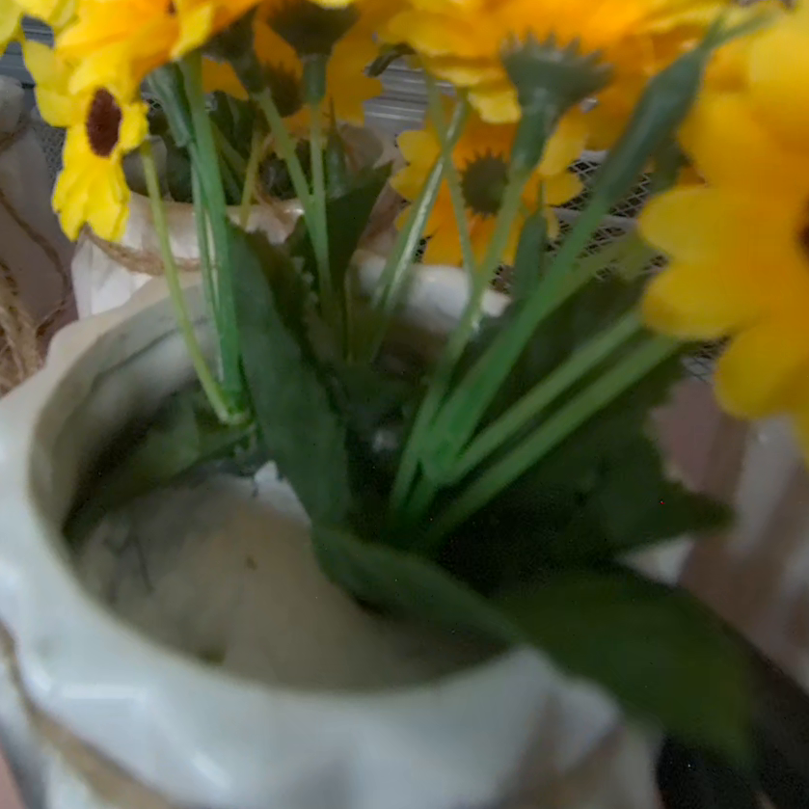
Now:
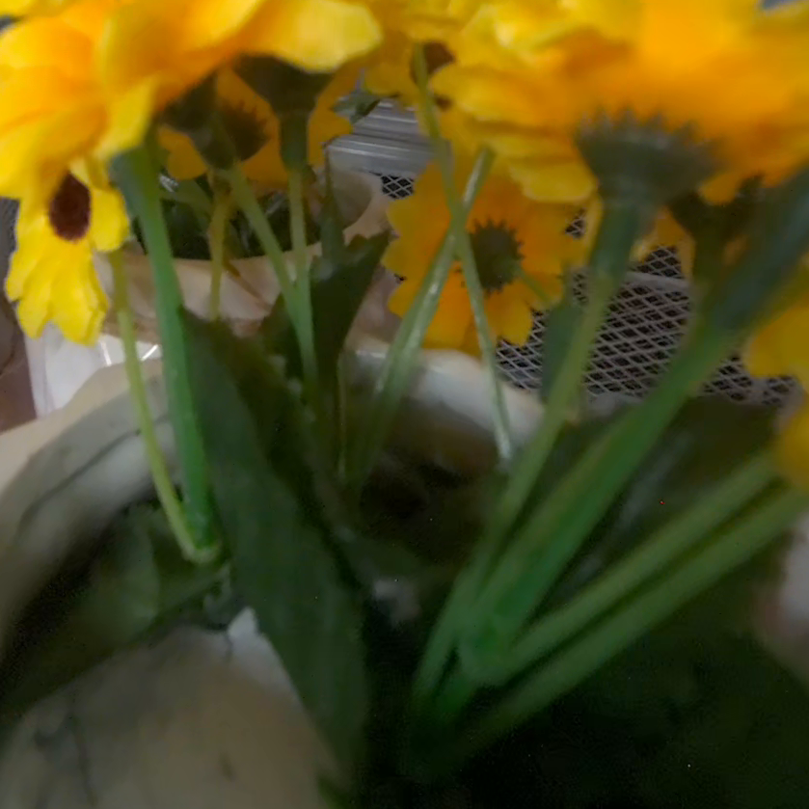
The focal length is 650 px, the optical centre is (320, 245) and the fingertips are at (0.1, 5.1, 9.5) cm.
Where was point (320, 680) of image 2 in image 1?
[318, 488]
